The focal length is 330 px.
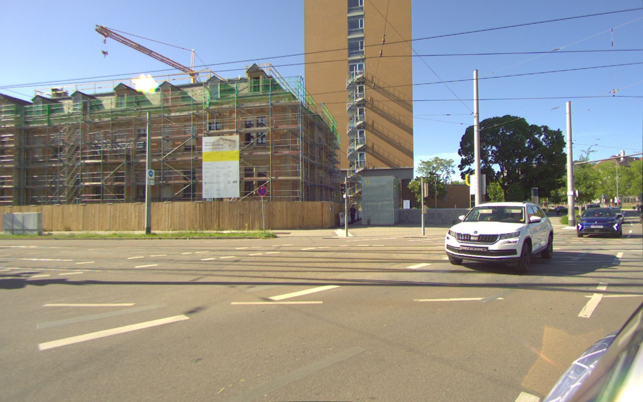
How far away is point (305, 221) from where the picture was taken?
24.8 metres

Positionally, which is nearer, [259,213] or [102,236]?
[102,236]

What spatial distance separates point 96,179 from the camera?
1311 inches

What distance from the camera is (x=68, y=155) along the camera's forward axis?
34.3 meters

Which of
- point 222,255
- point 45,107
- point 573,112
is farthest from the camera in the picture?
point 45,107

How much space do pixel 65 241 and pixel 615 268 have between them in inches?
881

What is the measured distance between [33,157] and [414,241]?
133 ft

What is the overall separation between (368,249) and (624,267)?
696cm

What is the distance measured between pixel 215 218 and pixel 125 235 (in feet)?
19.3

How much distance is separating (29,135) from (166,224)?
77.5 ft

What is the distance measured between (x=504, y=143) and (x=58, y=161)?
75.9 metres

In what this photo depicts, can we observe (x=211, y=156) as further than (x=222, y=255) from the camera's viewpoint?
Yes

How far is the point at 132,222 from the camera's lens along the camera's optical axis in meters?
25.1

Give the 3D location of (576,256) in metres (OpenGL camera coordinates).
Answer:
(7.70, -1.68, -9.86)

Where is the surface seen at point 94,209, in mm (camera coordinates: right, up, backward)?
(-17317, -939, -25854)

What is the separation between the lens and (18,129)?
114ft

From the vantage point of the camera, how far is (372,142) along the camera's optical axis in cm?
5409

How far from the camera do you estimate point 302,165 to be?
32.5 m

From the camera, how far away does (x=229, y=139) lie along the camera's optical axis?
997 inches

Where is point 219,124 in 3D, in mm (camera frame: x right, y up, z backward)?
(-9811, 7019, -33266)

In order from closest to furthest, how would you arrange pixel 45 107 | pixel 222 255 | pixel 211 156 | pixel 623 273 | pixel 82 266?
1. pixel 623 273
2. pixel 82 266
3. pixel 222 255
4. pixel 211 156
5. pixel 45 107

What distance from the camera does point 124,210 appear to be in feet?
83.1

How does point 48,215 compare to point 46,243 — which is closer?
point 46,243
